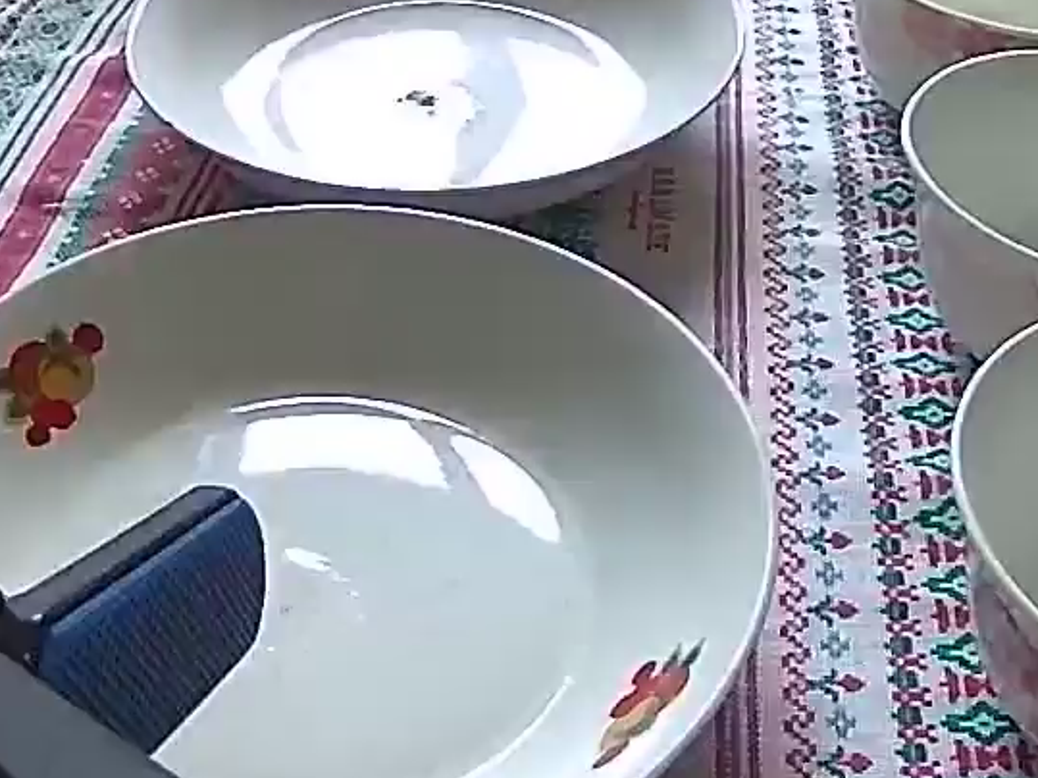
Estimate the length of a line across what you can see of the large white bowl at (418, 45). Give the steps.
Actual size ≈ 18.0 cm
Opposite edges: (135, 24), (734, 69)
Size in the image = √((734 − 135)² + (69 − 24)²) = 601 px
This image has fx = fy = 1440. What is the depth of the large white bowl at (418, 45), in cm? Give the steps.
Depth = focal length × actual size ÷ size in the image = 1440 × 18.0 ÷ 601 = 43.1 cm
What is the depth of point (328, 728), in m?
0.241
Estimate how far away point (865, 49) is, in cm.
43.6
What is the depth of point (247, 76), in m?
0.425
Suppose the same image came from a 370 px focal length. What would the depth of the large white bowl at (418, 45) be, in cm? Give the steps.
Depth = focal length × actual size ÷ size in the image = 370 × 18.0 ÷ 601 = 11.1 cm
